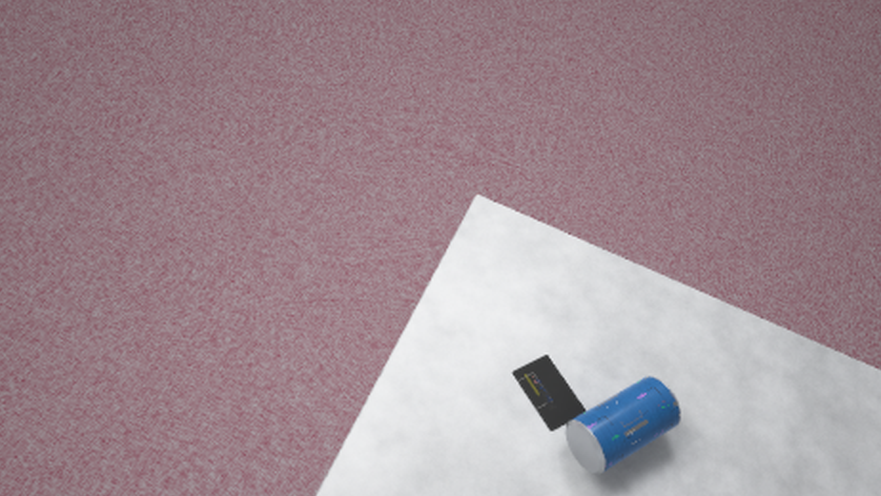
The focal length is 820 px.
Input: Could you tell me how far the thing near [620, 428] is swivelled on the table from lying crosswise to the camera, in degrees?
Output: 32
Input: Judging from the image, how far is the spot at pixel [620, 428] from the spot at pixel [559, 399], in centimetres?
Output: 9.9
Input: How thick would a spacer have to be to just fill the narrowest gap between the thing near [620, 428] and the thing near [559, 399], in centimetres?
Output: 1.7
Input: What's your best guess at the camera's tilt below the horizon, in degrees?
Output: 55
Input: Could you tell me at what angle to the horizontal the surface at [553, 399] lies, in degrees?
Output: 0
